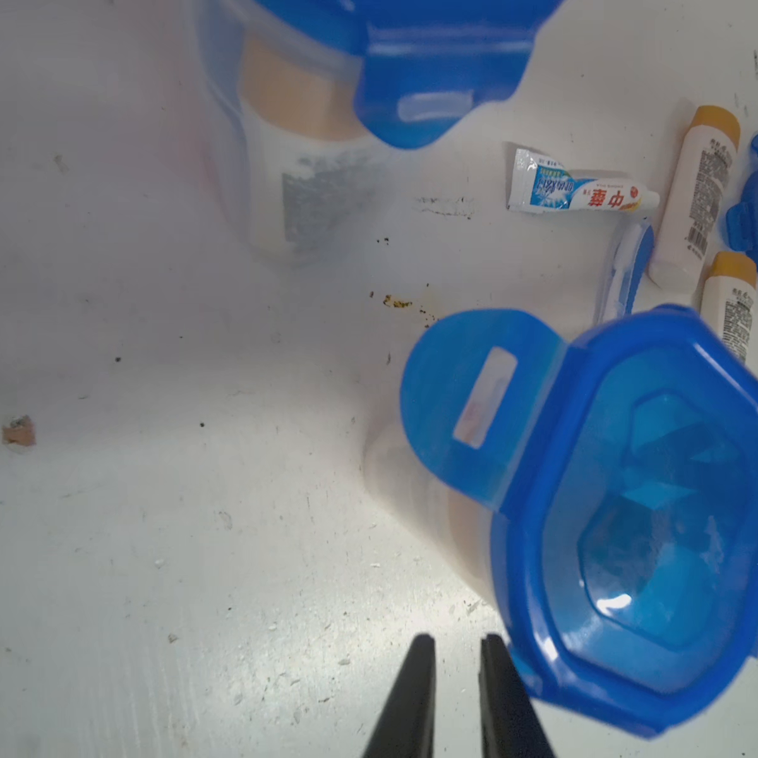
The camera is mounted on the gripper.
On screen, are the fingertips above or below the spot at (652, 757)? In the image, the fingertips are above the spot at (652, 757).
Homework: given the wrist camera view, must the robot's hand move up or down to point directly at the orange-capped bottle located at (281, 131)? Nudge it up.
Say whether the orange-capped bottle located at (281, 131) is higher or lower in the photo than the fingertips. In the photo, the orange-capped bottle located at (281, 131) appears higher than the fingertips.
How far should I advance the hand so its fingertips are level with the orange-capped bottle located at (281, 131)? Approx. 4.9 centimeters.
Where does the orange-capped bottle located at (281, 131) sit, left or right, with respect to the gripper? Looks like left.
